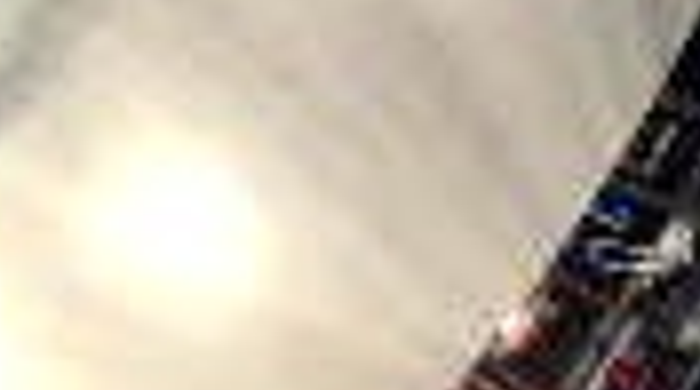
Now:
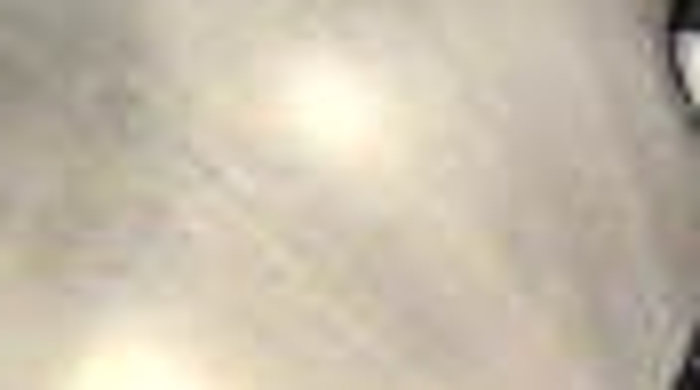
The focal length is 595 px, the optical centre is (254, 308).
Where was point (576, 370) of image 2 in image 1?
out of view
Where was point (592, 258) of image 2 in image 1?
out of view
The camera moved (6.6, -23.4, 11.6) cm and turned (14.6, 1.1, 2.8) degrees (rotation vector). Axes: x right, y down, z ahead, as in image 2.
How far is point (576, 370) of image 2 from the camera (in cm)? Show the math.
Match in image 1: out of view, so can't triangulate
Depth by eye ≈ 31.0 cm
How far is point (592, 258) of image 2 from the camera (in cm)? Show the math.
Match in image 1: out of view, so can't triangulate
Depth by eye ≈ 28.7 cm
